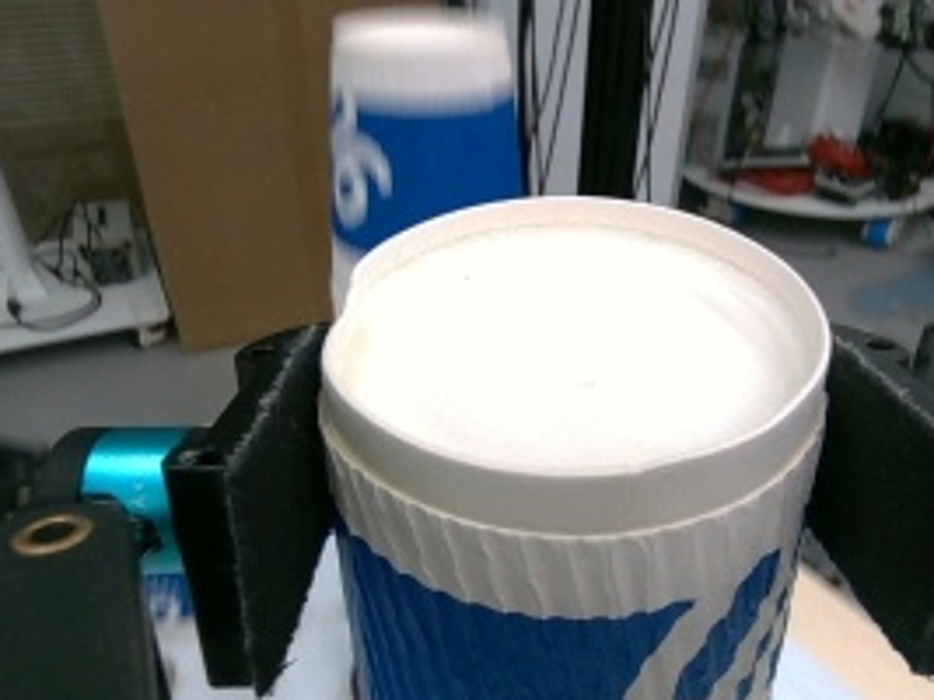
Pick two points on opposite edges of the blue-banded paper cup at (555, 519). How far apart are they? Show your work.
Real size ≈ 5.5 cm
Endpoints: (341, 519), (802, 519)
Apparent size = 802 - 341 = 461 px
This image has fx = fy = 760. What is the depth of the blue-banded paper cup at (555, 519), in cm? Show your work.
Depth = focal length · real size / apparent size = 760 · 5.5 / 461 = 9.1 cm
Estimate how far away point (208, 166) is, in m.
1.751
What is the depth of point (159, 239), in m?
1.803
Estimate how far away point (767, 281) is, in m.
0.102
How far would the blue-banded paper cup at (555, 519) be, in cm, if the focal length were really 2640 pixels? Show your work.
Depth = focal length · real size / apparent size = 2640 · 5.5 / 461 = 31.5 cm
